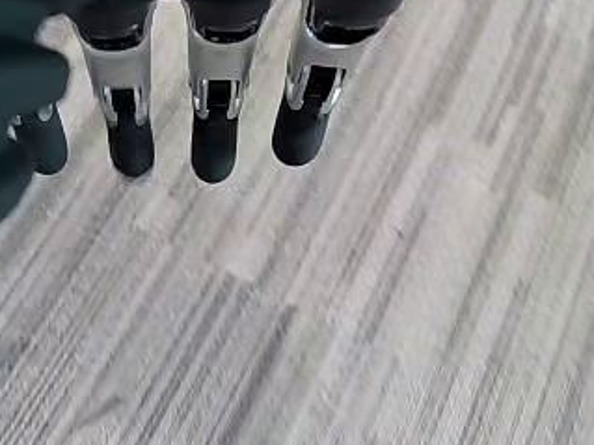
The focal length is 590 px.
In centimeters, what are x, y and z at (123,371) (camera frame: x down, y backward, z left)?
(13.1, -49.4, 15.2)

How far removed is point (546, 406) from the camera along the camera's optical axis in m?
0.582

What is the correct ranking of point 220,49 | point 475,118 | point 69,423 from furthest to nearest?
point 475,118 > point 69,423 > point 220,49

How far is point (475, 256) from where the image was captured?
0.626 meters

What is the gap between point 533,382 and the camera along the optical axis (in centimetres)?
58.9

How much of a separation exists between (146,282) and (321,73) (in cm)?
41.9

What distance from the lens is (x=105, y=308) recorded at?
1.687 feet

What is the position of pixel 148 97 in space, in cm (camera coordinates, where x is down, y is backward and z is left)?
(-3.4, -16.0, 4.0)

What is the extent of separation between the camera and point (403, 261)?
606 millimetres

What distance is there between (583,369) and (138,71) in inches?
22.69

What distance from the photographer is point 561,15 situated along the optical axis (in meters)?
0.767

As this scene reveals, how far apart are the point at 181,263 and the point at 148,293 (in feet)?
0.145

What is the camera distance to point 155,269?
54.2cm

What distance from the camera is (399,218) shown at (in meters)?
0.624

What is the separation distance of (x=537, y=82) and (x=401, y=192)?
0.205m

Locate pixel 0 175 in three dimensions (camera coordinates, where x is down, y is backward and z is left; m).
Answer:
(-0.005, -0.058, 0.031)

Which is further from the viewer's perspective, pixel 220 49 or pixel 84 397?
pixel 84 397

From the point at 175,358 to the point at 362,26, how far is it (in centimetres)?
44.0

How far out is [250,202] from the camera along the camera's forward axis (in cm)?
59.6

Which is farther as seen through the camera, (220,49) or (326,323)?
(326,323)

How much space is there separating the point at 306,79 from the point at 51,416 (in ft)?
1.386

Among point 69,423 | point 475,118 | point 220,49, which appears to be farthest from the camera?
point 475,118
